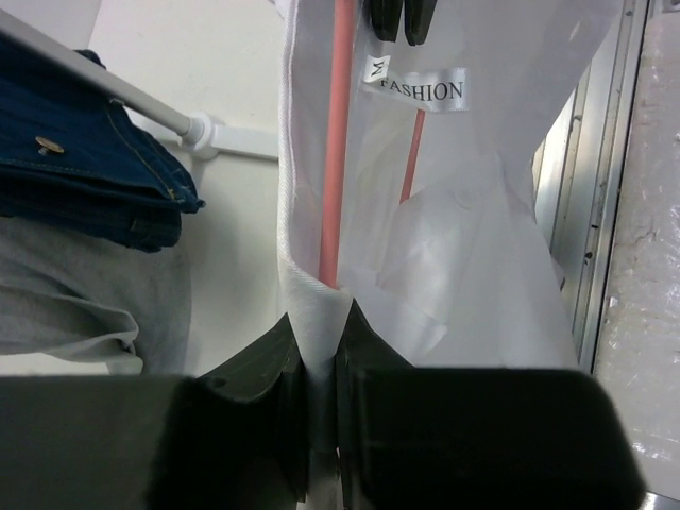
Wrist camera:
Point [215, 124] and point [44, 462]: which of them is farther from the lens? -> point [215, 124]
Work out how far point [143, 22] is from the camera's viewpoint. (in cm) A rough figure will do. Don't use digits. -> sixty-three centimetres
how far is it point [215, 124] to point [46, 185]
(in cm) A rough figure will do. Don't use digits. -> twenty-six centimetres
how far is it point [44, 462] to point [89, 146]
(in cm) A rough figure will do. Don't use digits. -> thirty-four centimetres
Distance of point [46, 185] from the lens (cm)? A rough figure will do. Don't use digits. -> twenty-eight centimetres
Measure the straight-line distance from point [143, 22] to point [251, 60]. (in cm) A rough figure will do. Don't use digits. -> twenty-three centimetres
